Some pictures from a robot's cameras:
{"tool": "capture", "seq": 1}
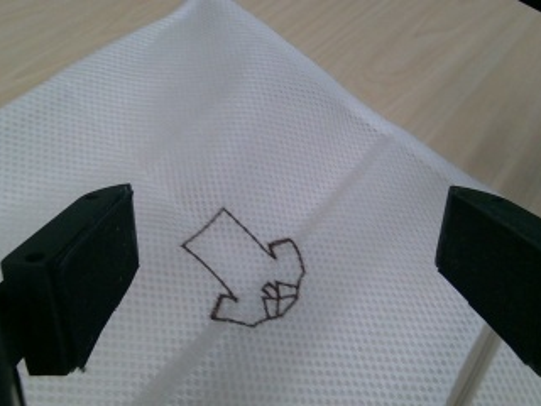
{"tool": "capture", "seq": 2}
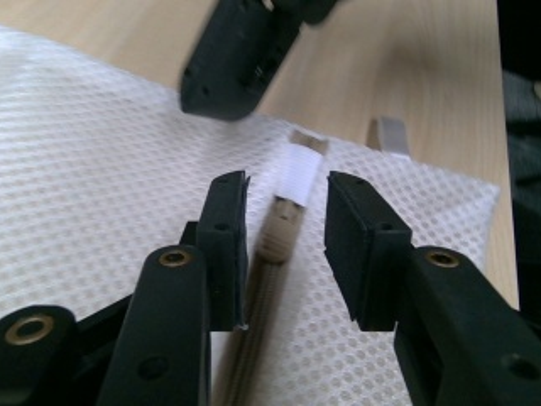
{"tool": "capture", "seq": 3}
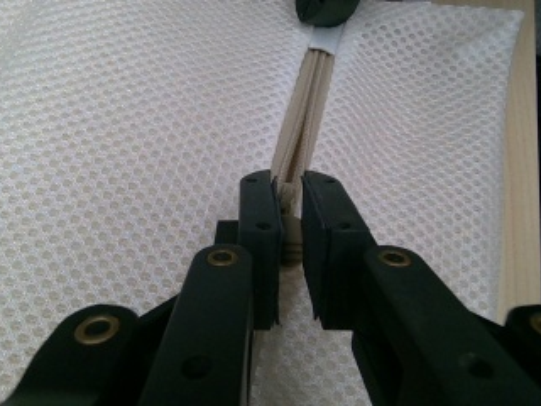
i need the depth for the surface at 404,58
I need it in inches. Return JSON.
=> {"estimate_in": 6.1}
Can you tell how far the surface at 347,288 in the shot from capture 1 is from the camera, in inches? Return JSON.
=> {"estimate_in": 8.0}
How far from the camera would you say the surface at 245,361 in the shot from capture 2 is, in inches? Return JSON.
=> {"estimate_in": 4.3}
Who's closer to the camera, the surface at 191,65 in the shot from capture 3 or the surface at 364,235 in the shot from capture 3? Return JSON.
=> {"estimate": "surface at 364,235 in the shot from capture 3"}
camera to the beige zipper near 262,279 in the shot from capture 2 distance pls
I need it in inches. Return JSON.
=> {"estimate_in": 4.8}
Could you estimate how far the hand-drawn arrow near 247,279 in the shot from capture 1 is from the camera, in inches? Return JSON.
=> {"estimate_in": 7.9}
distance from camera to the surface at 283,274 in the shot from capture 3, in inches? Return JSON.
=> {"estimate_in": 4.3}
